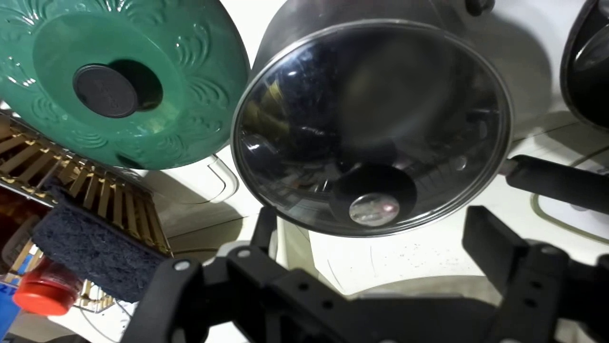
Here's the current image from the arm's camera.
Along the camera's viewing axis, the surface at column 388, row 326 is 7.8 centimeters out.
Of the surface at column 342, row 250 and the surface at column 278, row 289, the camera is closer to the surface at column 278, row 289.
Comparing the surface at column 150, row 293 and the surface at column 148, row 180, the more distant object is the surface at column 148, row 180.
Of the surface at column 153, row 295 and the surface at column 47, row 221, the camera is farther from the surface at column 47, row 221.
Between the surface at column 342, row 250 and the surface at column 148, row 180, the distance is 26.6 centimeters.
